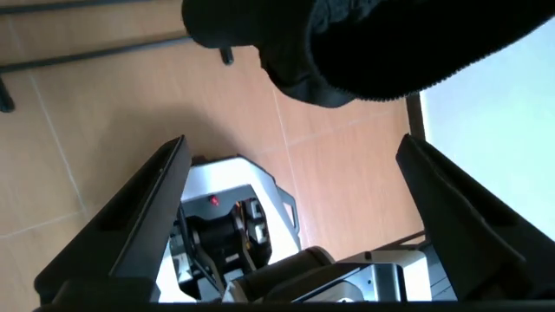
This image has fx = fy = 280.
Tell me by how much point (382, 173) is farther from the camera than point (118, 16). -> Roughly 58.1 cm farther from the camera.
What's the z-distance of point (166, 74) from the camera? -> Its depth is about 110.9 cm.
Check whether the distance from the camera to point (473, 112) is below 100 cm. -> Nope
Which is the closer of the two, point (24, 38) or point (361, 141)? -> point (24, 38)
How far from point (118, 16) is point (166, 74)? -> My estimate is 25.2 cm.
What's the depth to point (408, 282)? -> It's roughly 41.5 cm from the lens.
